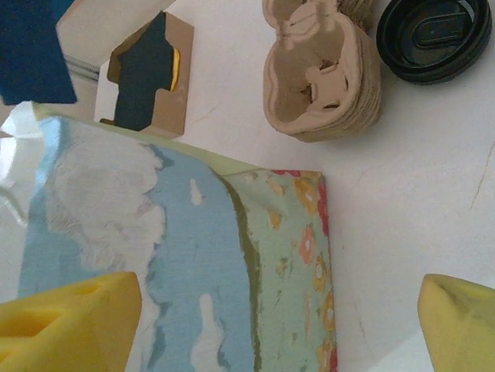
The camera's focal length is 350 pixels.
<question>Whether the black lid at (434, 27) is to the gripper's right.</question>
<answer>yes</answer>
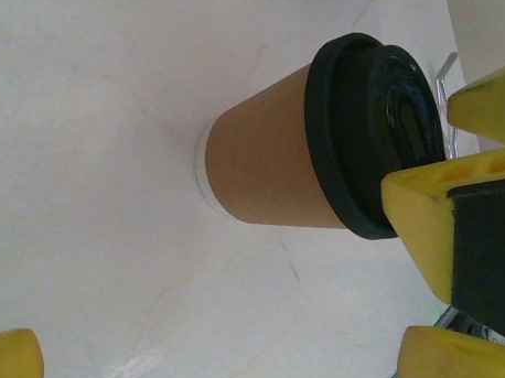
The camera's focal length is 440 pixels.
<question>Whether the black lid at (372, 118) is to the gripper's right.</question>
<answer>yes</answer>
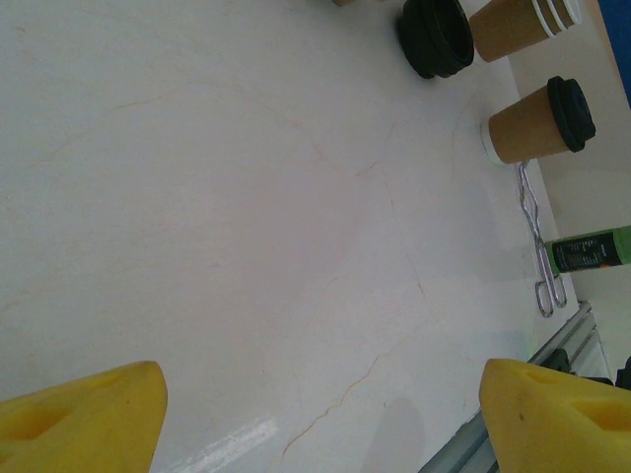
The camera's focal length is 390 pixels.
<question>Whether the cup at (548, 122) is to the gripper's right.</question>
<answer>yes</answer>
